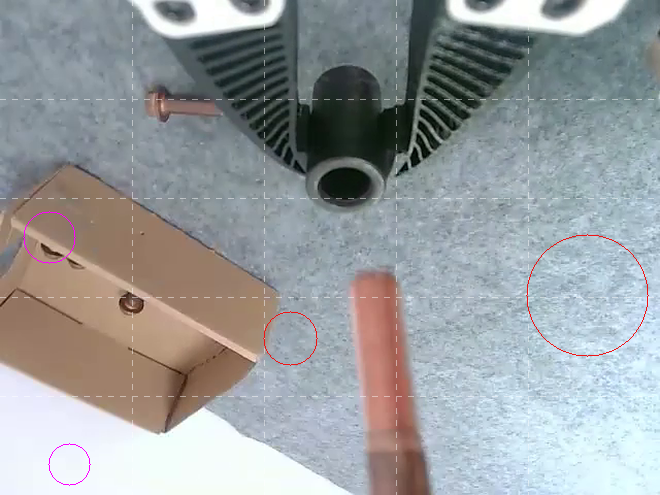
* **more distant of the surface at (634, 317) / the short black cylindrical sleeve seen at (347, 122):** the surface at (634, 317)
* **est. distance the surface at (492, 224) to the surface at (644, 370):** 0.200m
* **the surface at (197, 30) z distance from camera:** 0.076m
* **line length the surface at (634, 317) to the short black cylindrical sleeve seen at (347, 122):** 0.328m
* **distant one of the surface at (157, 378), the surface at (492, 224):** the surface at (157, 378)
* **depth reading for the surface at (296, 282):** 0.374m
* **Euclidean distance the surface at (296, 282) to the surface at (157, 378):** 0.205m
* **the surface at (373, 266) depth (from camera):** 0.348m
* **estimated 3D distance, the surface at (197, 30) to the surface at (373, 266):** 0.283m
